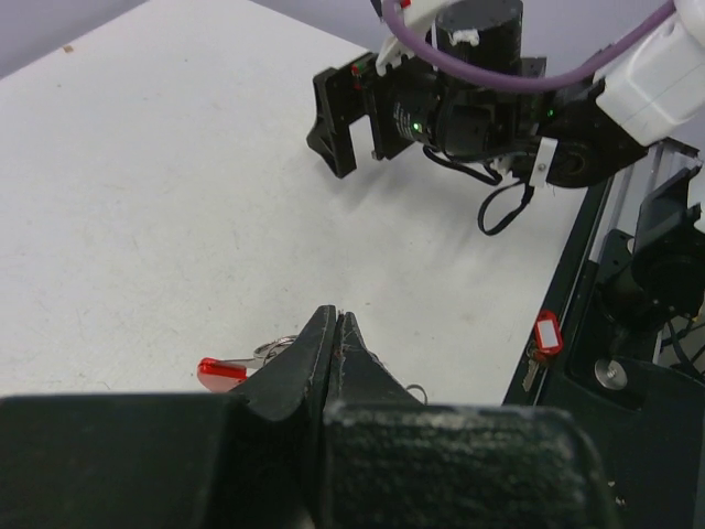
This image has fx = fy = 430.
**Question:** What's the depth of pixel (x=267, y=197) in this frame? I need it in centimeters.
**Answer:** ~47.5 centimeters

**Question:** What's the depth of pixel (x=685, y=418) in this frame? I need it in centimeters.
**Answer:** ~38.0 centimeters

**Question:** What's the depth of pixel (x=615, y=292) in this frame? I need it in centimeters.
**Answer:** ~41.0 centimeters

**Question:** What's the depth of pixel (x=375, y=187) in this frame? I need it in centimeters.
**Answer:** ~49.6 centimeters

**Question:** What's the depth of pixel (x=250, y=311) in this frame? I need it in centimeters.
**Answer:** ~40.3 centimeters

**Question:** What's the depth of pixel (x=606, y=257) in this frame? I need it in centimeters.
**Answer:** ~46.5 centimeters

